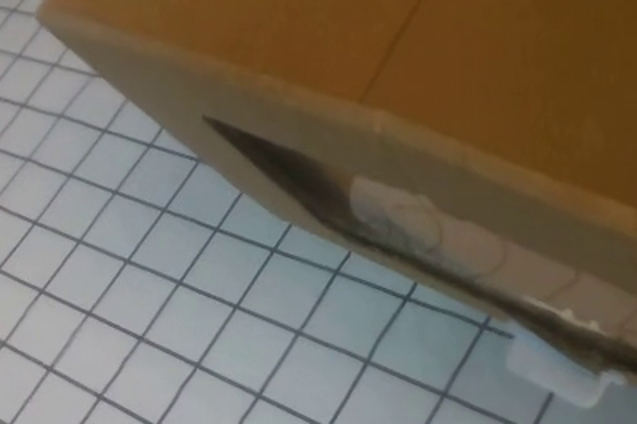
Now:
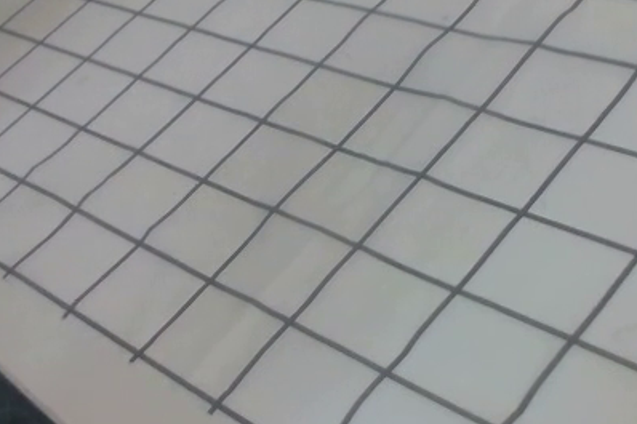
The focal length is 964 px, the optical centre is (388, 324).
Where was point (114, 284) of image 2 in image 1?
out of view
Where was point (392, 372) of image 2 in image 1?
out of view
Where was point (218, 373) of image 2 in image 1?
out of view
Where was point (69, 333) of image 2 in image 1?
out of view
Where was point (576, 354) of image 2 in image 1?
out of view
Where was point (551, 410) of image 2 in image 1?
out of view
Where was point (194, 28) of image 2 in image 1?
out of view
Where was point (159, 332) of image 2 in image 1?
out of view
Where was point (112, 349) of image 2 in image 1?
out of view
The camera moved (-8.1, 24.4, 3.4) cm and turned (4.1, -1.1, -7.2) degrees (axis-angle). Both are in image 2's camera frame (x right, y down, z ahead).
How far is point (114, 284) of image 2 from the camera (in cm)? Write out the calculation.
In image 1: out of view, so can't triangulate
Depth: about 39.0 cm
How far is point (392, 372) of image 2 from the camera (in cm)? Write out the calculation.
In image 1: out of view, so can't triangulate
Depth: about 31.7 cm
